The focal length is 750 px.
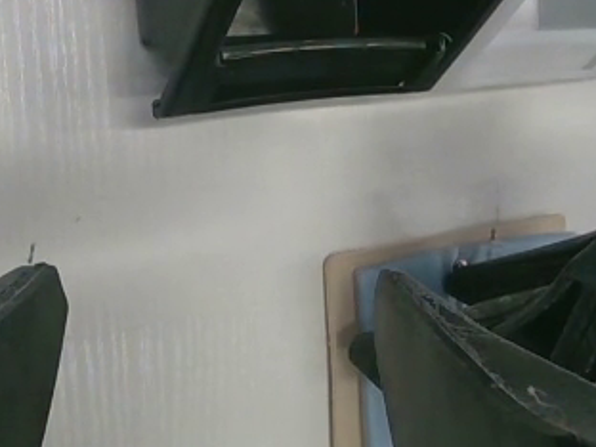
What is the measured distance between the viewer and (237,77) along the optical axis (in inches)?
9.16

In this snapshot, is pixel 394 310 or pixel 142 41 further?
pixel 142 41

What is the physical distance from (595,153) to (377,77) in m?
0.199

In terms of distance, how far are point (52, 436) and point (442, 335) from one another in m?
0.187

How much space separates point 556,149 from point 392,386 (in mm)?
303

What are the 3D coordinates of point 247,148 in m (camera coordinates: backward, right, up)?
(-0.285, -0.020, 0.029)

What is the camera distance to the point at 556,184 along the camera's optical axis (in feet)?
1.322

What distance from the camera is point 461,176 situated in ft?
1.177

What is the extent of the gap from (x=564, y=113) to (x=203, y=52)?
253mm

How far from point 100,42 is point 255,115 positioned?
2.64 inches

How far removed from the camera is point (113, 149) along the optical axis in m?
0.252

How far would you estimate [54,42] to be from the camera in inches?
9.31

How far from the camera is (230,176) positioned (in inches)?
11.09

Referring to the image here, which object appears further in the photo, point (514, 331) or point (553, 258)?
point (553, 258)

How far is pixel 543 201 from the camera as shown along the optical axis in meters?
0.398

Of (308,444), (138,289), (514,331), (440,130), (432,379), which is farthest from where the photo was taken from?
(440,130)

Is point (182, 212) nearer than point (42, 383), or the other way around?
point (42, 383)

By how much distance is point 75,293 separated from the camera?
24.9cm

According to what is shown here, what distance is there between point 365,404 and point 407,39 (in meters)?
0.157

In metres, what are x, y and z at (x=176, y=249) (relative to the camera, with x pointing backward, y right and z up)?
(-0.271, -0.045, -0.009)

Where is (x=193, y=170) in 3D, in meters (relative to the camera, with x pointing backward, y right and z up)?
(-0.272, -0.039, 0.019)

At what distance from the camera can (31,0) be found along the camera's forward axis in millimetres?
230

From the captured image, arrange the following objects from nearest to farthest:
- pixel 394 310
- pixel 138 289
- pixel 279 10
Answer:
pixel 394 310 → pixel 138 289 → pixel 279 10
